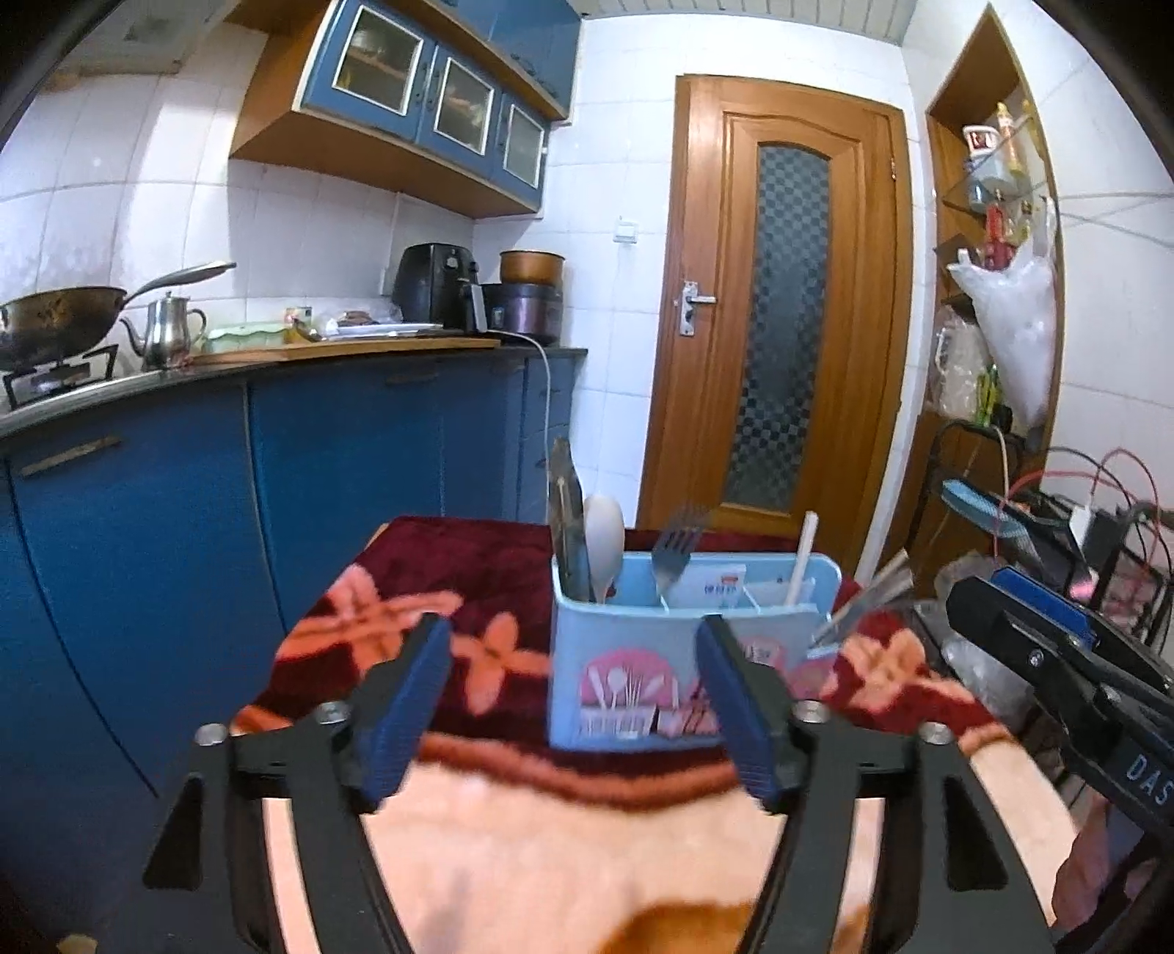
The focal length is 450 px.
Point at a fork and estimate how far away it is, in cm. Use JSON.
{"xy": [674, 548], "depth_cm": 27.0}
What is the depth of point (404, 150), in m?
0.815
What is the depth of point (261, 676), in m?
0.587
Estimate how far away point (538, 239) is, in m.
1.502
